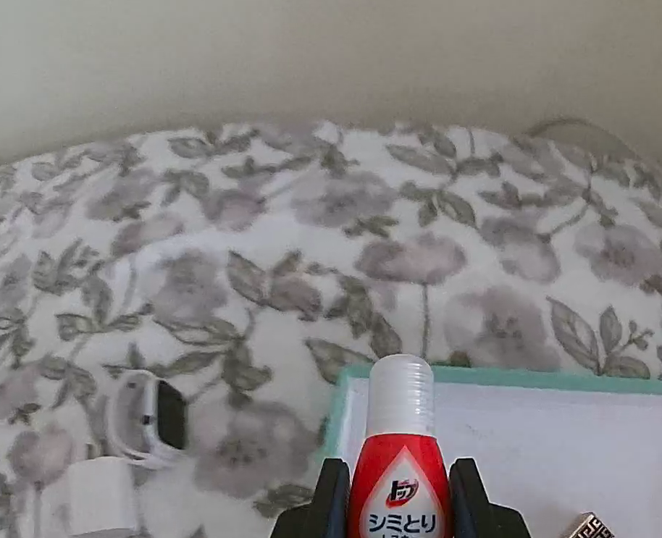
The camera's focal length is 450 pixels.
Looking at this photo, what's the depth of the spot at <248, 521>, in centimetres? Answer in JSON. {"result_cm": 20.9}
how about the spot at <71, 74>, is it farther than 27 centimetres from the camera
Answer in JSON. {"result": true}
What's the range from the camera to the spot at <186, 129>, in centimetres? Answer in JSON. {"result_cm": 43.2}
